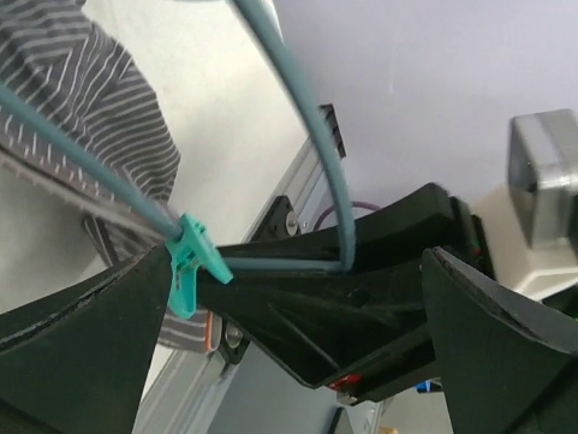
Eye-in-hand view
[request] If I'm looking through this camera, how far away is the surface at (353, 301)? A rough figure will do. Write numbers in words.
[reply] eight inches
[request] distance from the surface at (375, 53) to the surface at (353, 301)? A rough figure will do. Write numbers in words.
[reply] twenty inches
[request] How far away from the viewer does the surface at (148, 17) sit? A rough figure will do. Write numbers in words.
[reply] fifteen inches
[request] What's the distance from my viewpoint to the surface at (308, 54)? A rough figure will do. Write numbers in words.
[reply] twenty-six inches
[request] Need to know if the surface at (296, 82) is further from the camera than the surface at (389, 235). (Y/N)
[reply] N
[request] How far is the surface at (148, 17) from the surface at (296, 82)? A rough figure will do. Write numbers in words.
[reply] eleven inches
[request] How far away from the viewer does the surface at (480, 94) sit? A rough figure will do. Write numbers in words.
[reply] twenty-four inches
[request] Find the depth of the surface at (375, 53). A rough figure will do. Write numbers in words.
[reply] twenty-four inches
